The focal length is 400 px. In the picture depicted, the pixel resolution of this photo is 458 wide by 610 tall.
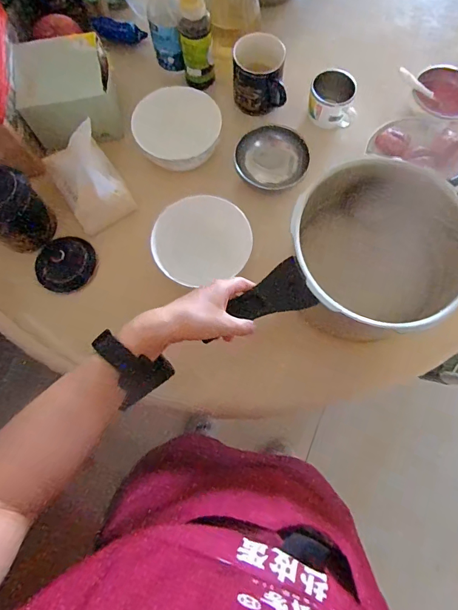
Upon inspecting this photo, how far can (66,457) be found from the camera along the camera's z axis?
1.197ft

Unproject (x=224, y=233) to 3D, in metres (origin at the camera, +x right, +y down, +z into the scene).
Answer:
(-0.005, -0.107, 0.575)

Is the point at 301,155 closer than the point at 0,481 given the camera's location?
No

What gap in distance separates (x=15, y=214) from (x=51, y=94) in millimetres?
204

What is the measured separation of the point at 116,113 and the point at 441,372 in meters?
0.903

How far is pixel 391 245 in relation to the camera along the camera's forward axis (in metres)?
0.574

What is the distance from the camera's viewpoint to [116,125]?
2.240ft

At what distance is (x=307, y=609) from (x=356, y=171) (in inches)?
19.70

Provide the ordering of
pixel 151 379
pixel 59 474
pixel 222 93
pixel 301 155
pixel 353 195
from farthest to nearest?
1. pixel 222 93
2. pixel 301 155
3. pixel 353 195
4. pixel 151 379
5. pixel 59 474

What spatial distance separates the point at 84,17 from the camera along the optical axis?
28.65 inches

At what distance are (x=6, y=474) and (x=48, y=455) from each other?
3.1 cm

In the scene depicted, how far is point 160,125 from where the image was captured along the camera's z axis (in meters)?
0.628

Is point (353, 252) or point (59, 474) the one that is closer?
point (59, 474)

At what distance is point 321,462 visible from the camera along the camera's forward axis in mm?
1254

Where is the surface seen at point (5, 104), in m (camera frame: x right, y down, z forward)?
(-0.329, -0.298, 0.574)

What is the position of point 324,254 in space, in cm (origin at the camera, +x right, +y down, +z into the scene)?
(15.4, -8.2, 62.5)

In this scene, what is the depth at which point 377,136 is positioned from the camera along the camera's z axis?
663 millimetres

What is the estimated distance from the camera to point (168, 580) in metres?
0.239

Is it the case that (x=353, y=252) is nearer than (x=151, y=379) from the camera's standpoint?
No

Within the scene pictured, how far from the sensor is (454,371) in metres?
0.944

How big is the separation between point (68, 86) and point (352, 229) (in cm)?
52.1

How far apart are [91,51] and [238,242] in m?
0.422

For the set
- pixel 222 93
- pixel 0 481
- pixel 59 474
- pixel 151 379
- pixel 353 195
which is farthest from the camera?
pixel 222 93
